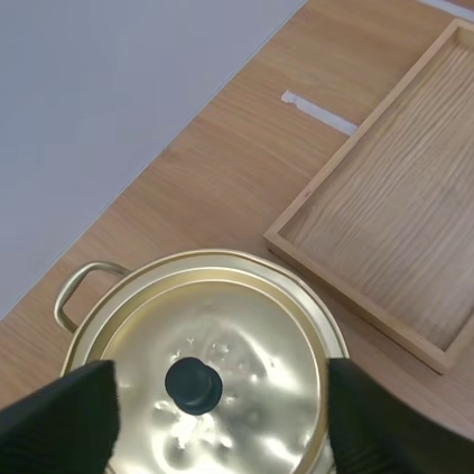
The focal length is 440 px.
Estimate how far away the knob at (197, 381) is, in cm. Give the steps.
Actual size ≈ 2.7 cm
Edge pixels: (175, 404), (212, 367)
Size in the image = √((212 - 175)² + (404 - 367)²) = 52 px
Depth = focal length · actual size / size in the image = 440 · 2.7 / 52 = 22.8 cm
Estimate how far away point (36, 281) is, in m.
0.38
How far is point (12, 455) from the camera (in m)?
0.07
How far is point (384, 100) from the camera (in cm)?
35.5
